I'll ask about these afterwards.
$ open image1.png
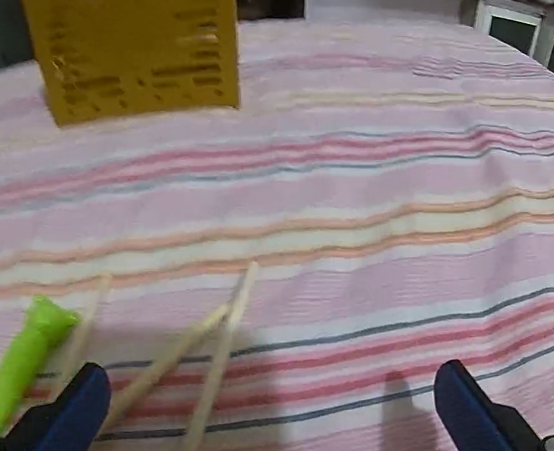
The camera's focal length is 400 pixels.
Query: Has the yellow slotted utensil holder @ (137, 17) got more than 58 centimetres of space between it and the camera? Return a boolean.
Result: False
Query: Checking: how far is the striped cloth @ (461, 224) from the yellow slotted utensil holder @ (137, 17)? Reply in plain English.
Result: Close to 24.1 centimetres.
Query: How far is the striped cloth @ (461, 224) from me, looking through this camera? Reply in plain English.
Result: The depth is 19.0 centimetres.
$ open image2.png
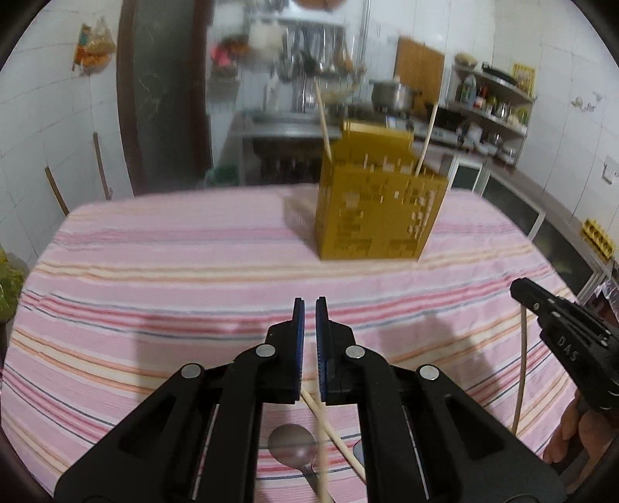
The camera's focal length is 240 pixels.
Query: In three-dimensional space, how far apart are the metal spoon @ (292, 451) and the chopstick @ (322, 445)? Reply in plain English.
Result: Somewhere around 2.4 centimetres.
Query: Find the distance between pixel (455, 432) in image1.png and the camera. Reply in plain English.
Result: That's 9.1 centimetres.
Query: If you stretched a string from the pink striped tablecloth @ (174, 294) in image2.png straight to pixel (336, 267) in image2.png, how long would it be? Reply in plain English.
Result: I get 20.0 centimetres.
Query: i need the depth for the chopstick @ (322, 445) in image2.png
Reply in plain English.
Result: Approximately 14.1 centimetres.
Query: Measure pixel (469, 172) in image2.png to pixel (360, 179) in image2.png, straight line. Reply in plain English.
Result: I'd say 143.3 centimetres.
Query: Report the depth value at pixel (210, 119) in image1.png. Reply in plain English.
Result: 26.6 centimetres from the camera.
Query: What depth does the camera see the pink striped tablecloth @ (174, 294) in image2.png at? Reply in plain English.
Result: Its depth is about 23.7 centimetres.
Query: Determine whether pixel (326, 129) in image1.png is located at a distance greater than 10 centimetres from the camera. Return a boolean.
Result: True
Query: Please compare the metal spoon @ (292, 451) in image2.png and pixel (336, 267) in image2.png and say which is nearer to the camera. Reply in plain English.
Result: Closer: the metal spoon @ (292, 451) in image2.png
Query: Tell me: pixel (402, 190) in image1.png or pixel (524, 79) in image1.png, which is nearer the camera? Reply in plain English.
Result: It looks like pixel (402, 190) in image1.png is nearer.
